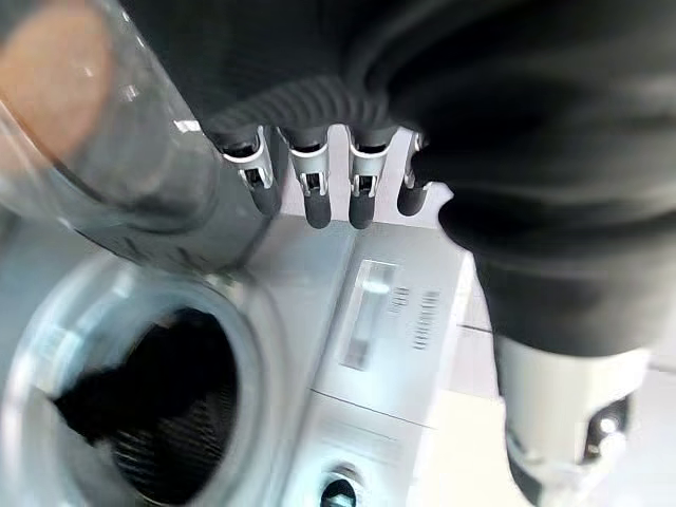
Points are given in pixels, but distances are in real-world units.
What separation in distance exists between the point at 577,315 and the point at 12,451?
2.170 feet

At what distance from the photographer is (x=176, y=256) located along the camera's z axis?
0.41 metres

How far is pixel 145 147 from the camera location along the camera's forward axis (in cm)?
29.6

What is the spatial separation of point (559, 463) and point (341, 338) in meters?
0.24

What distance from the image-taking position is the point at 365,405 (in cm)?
34.3

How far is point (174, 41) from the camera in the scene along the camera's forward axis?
0.269ft

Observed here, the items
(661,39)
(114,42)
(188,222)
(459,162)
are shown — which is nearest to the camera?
(661,39)

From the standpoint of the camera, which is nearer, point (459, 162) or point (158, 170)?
point (459, 162)

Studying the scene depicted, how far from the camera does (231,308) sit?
40.4 cm

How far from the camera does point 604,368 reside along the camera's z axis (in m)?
0.10

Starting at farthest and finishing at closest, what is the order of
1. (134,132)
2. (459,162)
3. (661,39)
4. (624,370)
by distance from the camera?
1. (134,132)
2. (624,370)
3. (459,162)
4. (661,39)

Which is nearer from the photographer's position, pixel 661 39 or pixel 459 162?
pixel 661 39

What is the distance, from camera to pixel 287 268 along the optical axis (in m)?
0.39

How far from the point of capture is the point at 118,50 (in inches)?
9.17

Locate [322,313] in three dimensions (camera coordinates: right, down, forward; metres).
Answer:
(-0.025, 0.046, 0.371)

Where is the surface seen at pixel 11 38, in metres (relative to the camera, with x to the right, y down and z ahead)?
(-0.264, -0.184, 0.255)

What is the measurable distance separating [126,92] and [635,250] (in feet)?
1.08

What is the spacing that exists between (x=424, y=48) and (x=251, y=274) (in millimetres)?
368

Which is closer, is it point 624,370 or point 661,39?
point 661,39

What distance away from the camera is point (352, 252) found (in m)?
0.37

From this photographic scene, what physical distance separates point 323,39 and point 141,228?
15.10 inches

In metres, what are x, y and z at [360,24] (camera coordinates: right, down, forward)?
(0.003, -0.048, 0.065)
